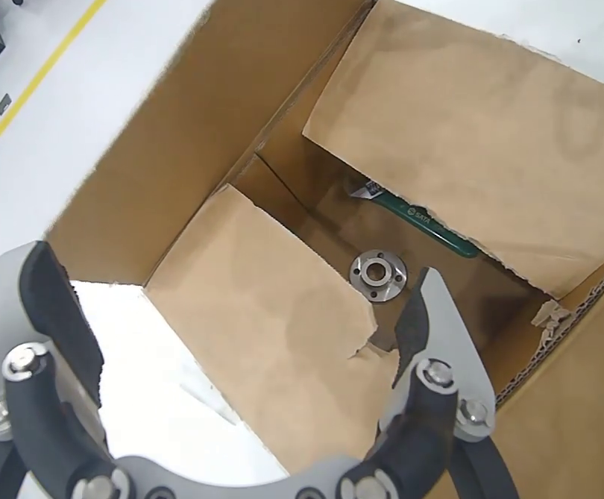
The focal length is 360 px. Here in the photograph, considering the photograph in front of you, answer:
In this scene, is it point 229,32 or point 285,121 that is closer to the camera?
point 229,32

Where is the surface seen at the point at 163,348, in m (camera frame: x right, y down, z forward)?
(-0.185, 0.134, 0.456)

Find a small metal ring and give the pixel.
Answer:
(378,274)

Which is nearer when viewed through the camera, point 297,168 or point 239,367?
point 239,367

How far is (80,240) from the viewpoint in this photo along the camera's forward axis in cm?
21.0

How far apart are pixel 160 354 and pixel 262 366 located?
273 mm

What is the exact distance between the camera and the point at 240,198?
0.917 feet

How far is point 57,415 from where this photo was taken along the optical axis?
0.207 feet

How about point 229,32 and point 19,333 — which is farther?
point 229,32

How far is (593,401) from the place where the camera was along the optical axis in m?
0.176

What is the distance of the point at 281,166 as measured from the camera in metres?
0.336

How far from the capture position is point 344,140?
1.007 feet

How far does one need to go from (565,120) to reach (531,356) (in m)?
0.144

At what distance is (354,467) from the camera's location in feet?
0.212

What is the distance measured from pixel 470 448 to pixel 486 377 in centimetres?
1.7

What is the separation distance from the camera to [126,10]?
5.466 feet

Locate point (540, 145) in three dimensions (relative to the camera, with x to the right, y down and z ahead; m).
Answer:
(0.147, -0.064, 0.241)

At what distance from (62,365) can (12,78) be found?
8.827 ft
